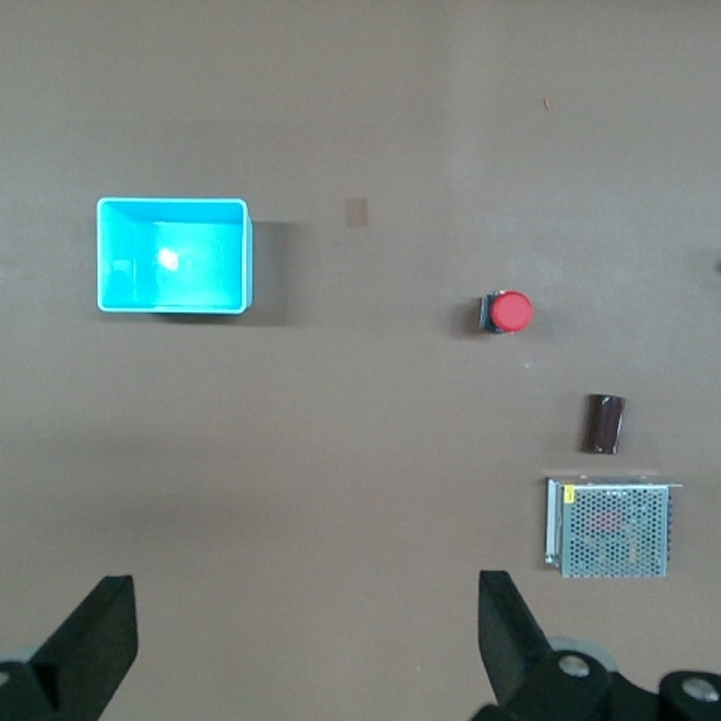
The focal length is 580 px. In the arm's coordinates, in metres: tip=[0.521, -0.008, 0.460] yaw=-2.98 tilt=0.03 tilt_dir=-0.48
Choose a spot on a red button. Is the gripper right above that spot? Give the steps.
Red button: pixel (511, 311)
Spot straight below the gripper: (349, 394)
Error right in the image ≈ 0.155 m
Error up in the image ≈ 0.084 m
Image right, in the arm's axes = (cos(yaw), sin(yaw)) = (cos(-2.98), sin(-2.98)) = (-0.987, -0.161)
Image up, in the arm's axes = (-sin(yaw), cos(yaw)) = (0.161, -0.987)
Move = error right · image right + error up · image up = 0.155 · (-0.987, -0.161) + 0.084 · (0.161, -0.987) = (-0.139, -0.108) m
Goal = tip + move = (0.521, -0.008) + (-0.139, -0.108) = (0.382, -0.116) m
Distance to move = √((-0.139)² + (-0.108)²) = 0.176 m
Lined up (within 0.02 m)? 0.176 ≥ 0.02, so no
